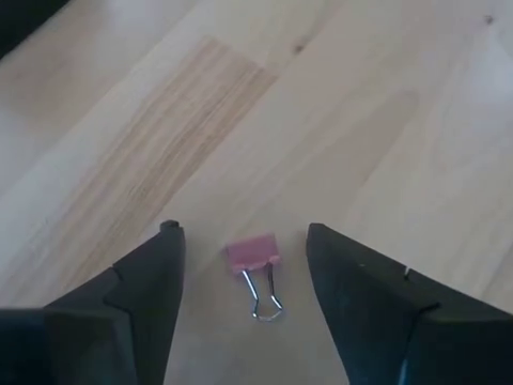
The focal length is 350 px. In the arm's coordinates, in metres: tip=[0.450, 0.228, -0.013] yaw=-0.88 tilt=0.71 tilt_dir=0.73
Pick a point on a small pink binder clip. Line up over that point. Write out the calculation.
Small pink binder clip: at (253, 257)
Spot straight below the gripper: (248, 252)
Error right in the image ≈ 0.002 m
Error up in the image ≈ -0.001 m
Image right, in the arm's axes = (cos(yaw), sin(yaw)) = (cos(-0.88), sin(-0.88)) = (0.637, -0.771)
Image up, in the arm's axes = (-sin(yaw), cos(yaw)) = (0.771, 0.637)
Move = error right · image right + error up · image up = 0.002 · (0.637, -0.771) + (-0.001) · (0.771, 0.637) = (0.001, -0.002) m
Goal = tip + move = (0.450, 0.228) + (0.001, -0.002) = (0.451, 0.226) m
Distance to move = √(0.001² + (-0.002)²) = 0.002 m
Lined up to begin with (within 0.02 m)? 0.002 < 0.02, so yes
